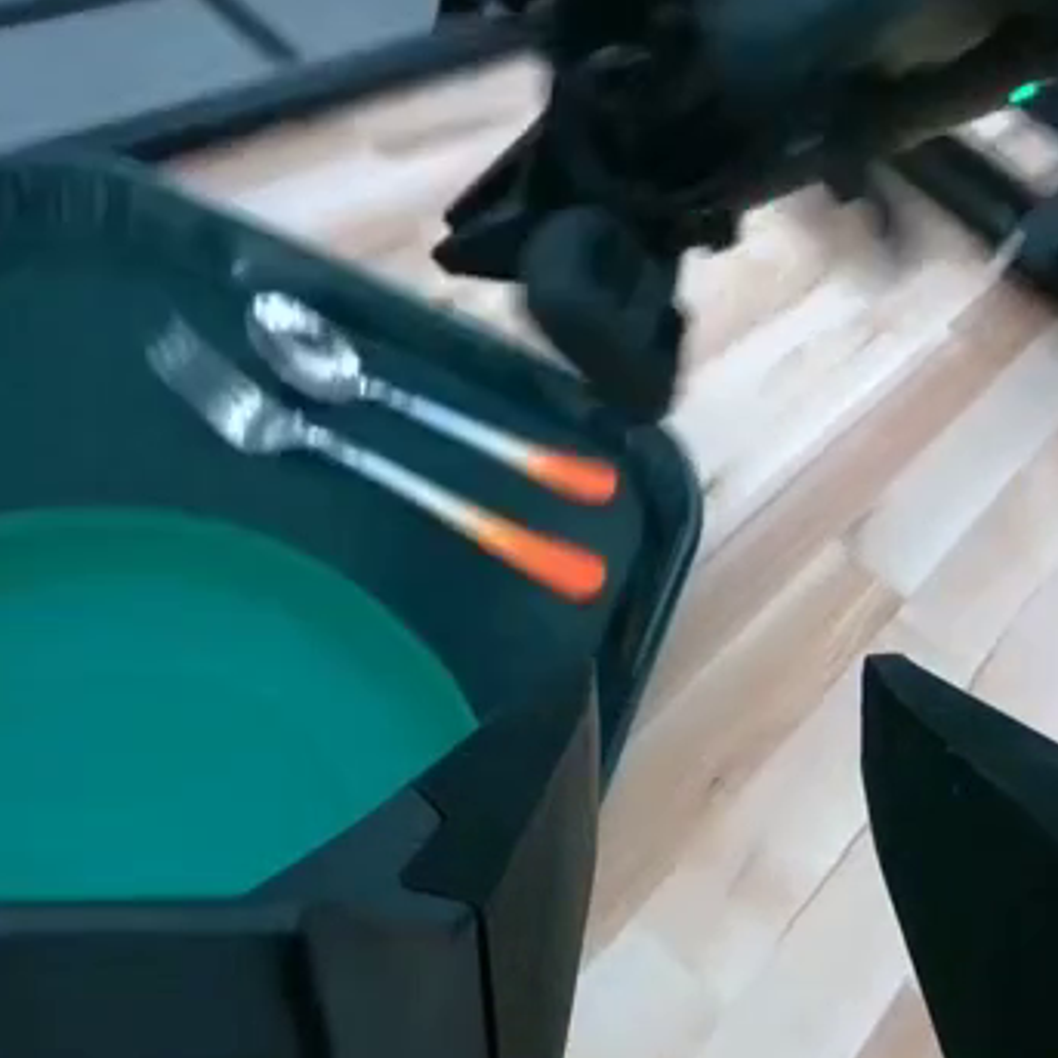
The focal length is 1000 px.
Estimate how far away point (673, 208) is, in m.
0.271
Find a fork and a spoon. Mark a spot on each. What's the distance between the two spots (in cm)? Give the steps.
Fork: pixel (266, 430), depth ≈ 41.0 cm
Spoon: pixel (300, 343), depth ≈ 43.5 cm
Gap across the image ≈ 4.0 cm
Depth gap = 43.5 − 41.0 = 2.5 cm
Straight-line distance = √(gap across the image² + depth gap²) = √(4.0² + 2.5²) = 4.7 cm
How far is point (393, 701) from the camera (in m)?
0.331
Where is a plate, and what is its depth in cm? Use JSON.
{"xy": [60, 704], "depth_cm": 31.3}
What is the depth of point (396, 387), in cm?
44.6
